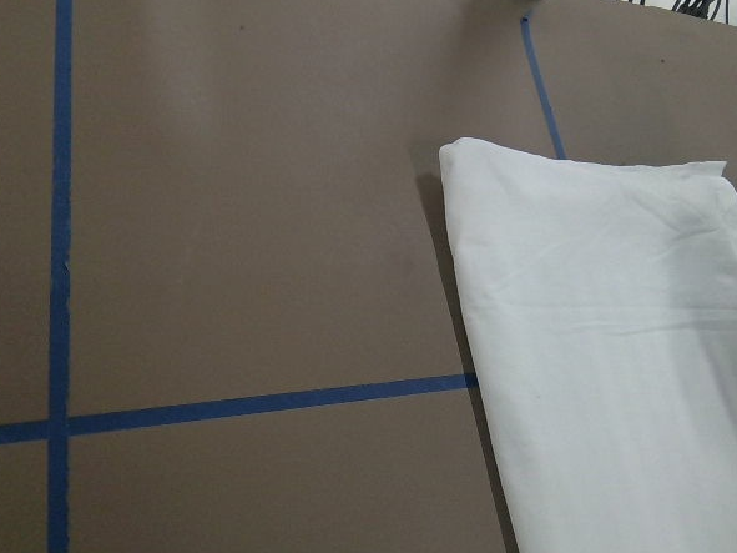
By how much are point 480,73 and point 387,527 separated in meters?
0.39

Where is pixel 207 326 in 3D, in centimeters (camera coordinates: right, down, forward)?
(-9.8, 3.0, 35.5)

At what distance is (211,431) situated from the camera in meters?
0.34

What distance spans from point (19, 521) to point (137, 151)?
0.730ft

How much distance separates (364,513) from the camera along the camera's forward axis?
1.142ft

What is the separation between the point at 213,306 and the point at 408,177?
0.18 metres

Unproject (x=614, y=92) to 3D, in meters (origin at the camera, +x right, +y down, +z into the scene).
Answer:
(0.248, -0.185, 0.580)

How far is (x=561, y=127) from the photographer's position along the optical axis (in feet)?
1.75

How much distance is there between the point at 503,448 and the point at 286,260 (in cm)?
19.3

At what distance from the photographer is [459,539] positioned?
363 millimetres

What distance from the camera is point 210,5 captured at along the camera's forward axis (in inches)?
17.33

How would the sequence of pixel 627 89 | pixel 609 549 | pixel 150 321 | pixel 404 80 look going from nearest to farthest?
pixel 150 321, pixel 609 549, pixel 404 80, pixel 627 89

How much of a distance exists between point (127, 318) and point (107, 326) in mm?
11

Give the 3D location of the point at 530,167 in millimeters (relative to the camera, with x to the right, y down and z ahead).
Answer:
(134, -90, 476)

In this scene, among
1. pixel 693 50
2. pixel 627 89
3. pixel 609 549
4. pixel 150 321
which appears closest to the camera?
pixel 150 321

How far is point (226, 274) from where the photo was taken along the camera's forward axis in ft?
1.22

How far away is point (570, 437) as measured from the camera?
40.9 cm

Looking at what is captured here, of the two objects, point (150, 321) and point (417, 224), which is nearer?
point (150, 321)

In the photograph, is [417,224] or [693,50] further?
[693,50]

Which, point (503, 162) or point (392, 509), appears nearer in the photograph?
point (392, 509)

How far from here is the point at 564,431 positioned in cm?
40.9

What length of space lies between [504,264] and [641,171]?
19.8 cm

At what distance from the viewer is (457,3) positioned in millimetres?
542
